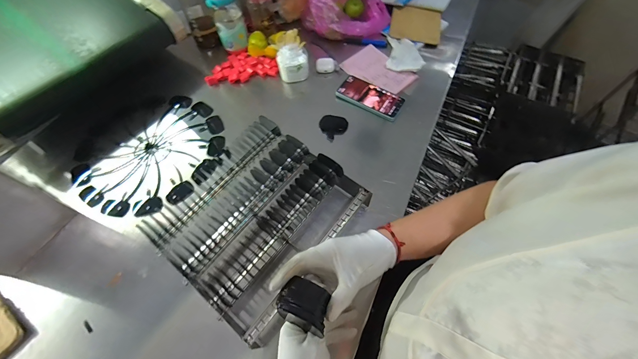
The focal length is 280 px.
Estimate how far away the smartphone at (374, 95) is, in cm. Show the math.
Edge pixels: (340, 85), (399, 111)
Actual span across the line of sight ~ 16.0 cm
Span in the image = sqrt((399 - 340)**2 + (111 - 85)**2) = 64 px
Depth = focal length * actual span / span in the image = 280 * 16.0 / 64 = 70.0 cm
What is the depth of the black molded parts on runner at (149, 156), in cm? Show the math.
Edge pixels: (89, 208), (218, 116)
Actual span across the line of sight ~ 36.8 cm
Span in the image = sqrt((218 - 89)**2 + (208 - 116)**2) = 158 px
Depth = focal length * actual span / span in the image = 280 * 36.8 / 158 = 65.2 cm
